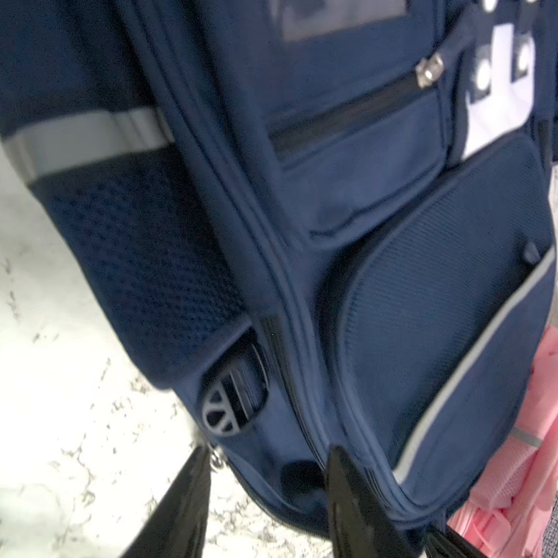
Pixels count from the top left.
Horizontal move in the image needed to bring the pink fabric seen at column 503, row 516 to the navy backpack seen at column 283, row 167: left.
the depth move for the navy backpack seen at column 283, row 167 to reach the pink fabric seen at column 503, row 516, relative to the camera, is farther
Vertical direction of the pink fabric seen at column 503, row 516 from the navy backpack seen at column 283, row 167 in the frame: down
